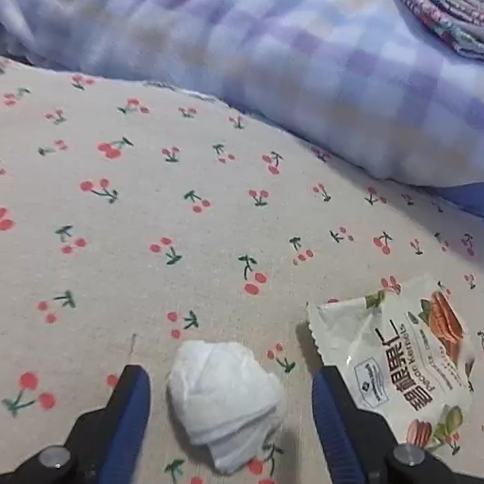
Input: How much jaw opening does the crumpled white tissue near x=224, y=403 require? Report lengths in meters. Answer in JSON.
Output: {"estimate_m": 0.041}
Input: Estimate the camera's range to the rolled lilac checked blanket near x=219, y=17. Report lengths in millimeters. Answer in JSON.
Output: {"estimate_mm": 243}
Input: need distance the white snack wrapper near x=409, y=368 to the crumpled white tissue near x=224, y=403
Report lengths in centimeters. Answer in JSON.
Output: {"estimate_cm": 8.3}
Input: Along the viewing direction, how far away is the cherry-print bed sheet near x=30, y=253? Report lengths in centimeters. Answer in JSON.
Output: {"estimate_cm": 14.6}
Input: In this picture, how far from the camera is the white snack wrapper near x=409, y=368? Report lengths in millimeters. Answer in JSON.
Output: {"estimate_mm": 156}
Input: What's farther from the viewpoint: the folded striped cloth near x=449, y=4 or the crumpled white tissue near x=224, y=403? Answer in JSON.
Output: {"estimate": "folded striped cloth"}
